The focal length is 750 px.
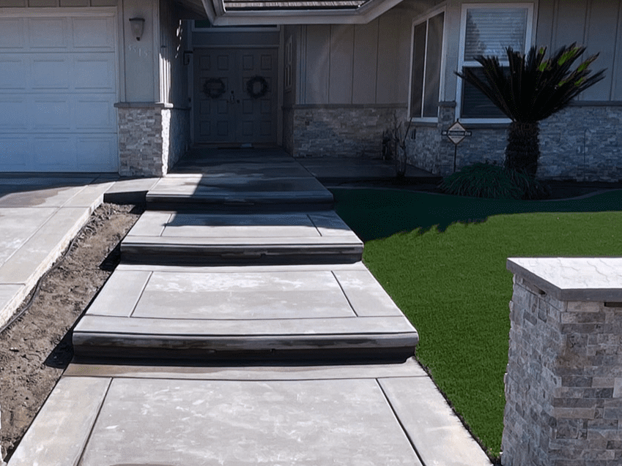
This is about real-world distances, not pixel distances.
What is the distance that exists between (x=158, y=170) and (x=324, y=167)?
9.59ft

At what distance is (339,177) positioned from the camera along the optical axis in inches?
421

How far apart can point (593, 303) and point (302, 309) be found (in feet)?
8.27

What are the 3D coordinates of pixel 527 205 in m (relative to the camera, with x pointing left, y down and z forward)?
(-2.32, -0.30, 8.93)

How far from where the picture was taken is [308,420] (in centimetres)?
374

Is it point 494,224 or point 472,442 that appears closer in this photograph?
point 472,442

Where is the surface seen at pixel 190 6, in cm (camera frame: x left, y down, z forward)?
(194, -362, 1188)

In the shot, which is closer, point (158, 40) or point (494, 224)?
point (494, 224)

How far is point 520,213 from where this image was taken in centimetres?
845

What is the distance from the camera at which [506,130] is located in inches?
432

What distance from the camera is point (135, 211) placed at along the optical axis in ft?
26.8

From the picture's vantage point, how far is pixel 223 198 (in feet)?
26.5

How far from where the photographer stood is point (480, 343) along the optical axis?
489 cm

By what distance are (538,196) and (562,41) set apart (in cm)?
278

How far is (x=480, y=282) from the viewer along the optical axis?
20.0 feet

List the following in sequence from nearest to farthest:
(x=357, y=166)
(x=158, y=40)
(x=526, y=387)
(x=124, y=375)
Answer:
(x=526, y=387) < (x=124, y=375) < (x=158, y=40) < (x=357, y=166)

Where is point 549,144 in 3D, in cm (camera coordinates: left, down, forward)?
(-320, -123, 1125)

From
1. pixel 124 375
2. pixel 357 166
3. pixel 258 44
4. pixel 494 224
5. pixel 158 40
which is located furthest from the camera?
pixel 258 44

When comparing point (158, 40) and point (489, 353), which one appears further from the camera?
point (158, 40)

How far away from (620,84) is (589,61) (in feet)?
7.46

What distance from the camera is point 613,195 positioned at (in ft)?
32.6

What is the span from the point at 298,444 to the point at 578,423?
3.82 ft

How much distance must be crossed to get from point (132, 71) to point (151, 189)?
234 cm
